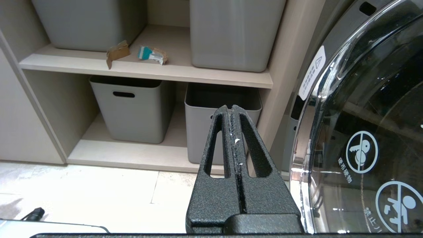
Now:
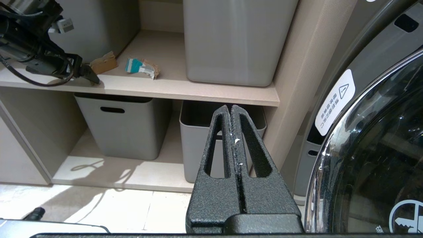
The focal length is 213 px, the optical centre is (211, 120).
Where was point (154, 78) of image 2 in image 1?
[163, 63]
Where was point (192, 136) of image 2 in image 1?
[196, 116]
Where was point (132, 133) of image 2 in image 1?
[140, 117]
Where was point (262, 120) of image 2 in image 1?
[258, 102]
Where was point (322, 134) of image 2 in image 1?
[303, 99]
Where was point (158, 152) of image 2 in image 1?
[163, 136]
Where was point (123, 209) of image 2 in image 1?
[132, 186]
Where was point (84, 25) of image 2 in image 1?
[102, 17]
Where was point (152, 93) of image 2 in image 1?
[161, 76]
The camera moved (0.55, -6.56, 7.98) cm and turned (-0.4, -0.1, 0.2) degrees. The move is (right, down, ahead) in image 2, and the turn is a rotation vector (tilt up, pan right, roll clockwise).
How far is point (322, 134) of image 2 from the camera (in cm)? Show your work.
Same point in image 1: (303, 99)
Lens distortion: small
Without the rotation = (303, 99) rotated by (0.4, 0.1, -0.2) degrees = (303, 97)
Parallax in y = 97 - 134 = -37 px
Pixels from centre = 97 - 120 = -23 px
Depth = (focal length × move down - pixels from centre × move ahead) / parallax = (213 × (-6.56) - (-23) × 7.98) / (-37) = (-1397.28 - (-183.54)) / (-37) = -1213.74 / (-37) = 32.8 cm
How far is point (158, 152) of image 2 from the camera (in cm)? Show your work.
Same point in image 1: (163, 136)
Lens distortion: small
Without the rotation = (163, 136) rotated by (0.4, 0.1, -0.2) degrees = (163, 135)
Parallax in y = 135 - 152 = -17 px
Pixels from centre = 135 - 120 = 15 px
Depth = (focal length × move down - pixels from centre × move ahead) / parallax = (213 × (-6.56) - 15 × 7.98) / (-17) = (-1397.28 - 119.7) / (-17) = -1516.98 / (-17) = 89.2 cm
